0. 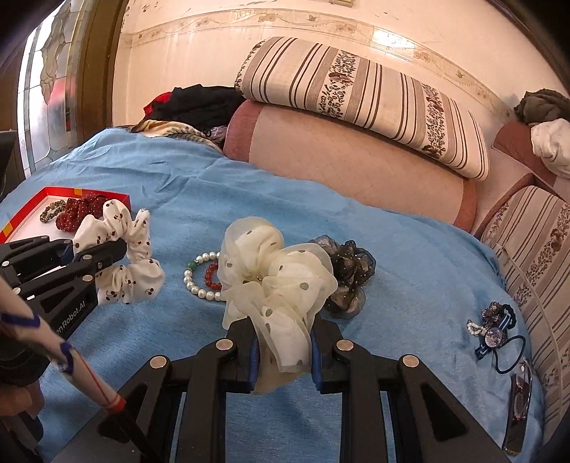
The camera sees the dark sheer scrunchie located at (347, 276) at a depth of 21.8 cm.
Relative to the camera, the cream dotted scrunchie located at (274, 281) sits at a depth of 11.7 cm.
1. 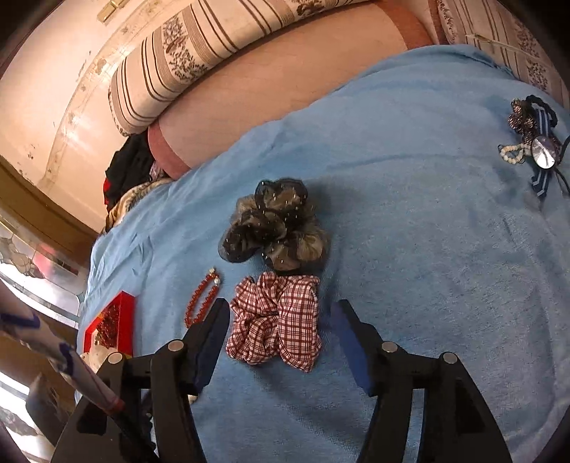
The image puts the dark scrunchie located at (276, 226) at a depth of 17.0 cm.
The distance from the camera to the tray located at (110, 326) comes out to 29.9 cm.
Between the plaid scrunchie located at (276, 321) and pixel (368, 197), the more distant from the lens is pixel (368, 197).
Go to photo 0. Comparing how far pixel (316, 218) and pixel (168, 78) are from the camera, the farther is pixel (168, 78).
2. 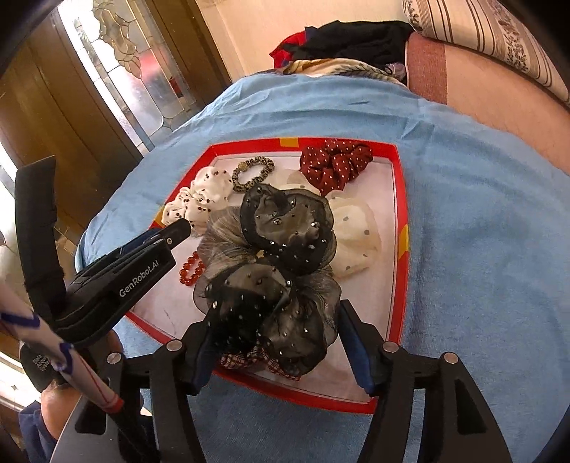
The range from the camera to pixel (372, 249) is 15.3 cm.
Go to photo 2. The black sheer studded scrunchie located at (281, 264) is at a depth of 10.0 cm.
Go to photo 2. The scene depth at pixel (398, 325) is 11.9 cm.
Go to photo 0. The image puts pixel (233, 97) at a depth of 59.6 cm.
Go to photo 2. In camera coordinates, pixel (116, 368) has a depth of 5.5 cm.
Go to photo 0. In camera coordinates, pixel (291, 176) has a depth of 54.8 cm.
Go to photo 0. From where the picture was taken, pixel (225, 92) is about 60.9 cm away.
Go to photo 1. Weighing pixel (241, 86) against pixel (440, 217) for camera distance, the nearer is pixel (440, 217).
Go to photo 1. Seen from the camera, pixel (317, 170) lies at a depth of 24.5 cm.
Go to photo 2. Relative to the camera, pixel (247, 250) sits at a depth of 11.1 cm.
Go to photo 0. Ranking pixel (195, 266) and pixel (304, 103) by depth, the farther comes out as pixel (304, 103).
